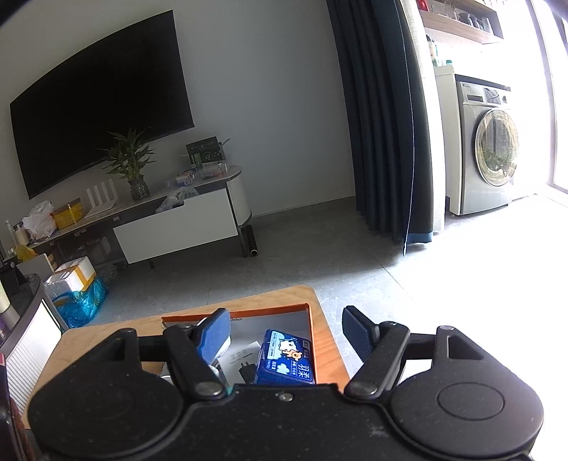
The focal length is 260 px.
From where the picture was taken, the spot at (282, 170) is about 1.527 metres away.
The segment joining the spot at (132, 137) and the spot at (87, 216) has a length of 0.563 metres.
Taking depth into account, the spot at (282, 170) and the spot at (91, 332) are 1.332 metres apart.
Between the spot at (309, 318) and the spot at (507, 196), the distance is 1.791 metres.
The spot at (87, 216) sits 1.252 metres from the camera.
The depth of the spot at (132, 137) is 1.111 metres.
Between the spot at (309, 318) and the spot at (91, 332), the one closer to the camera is the spot at (309, 318).
